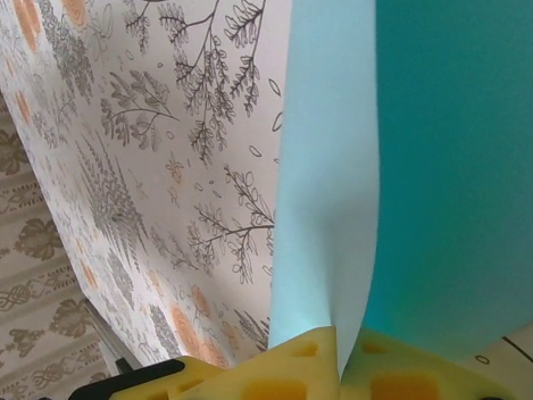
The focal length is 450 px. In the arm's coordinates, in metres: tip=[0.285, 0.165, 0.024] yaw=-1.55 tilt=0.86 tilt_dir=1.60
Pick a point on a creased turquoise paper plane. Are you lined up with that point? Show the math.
Creased turquoise paper plane: pixel (531, 167)
Spot straight below the gripper: (388, 314)
Error right in the image ~ 0.027 m
Error up in the image ~ 0.046 m
Image right, in the arm's axes = (cos(yaw), sin(yaw)) = (cos(-1.55), sin(-1.55)) = (0.021, -1.000)
Image up, in the arm's axes = (-sin(yaw), cos(yaw)) = (1.000, 0.021)
Move = error right * image right + error up * image up = 0.027 * (0.021, -1.000) + 0.046 * (1.000, 0.021) = (0.047, -0.026) m
New position = tip + move = (0.285, 0.165) + (0.047, -0.026) = (0.332, 0.139) m
Distance to move = sqrt(0.047**2 + (-0.026)**2) = 0.054 m
Lined up (within 0.02 m)? 0.054 >= 0.02, so no
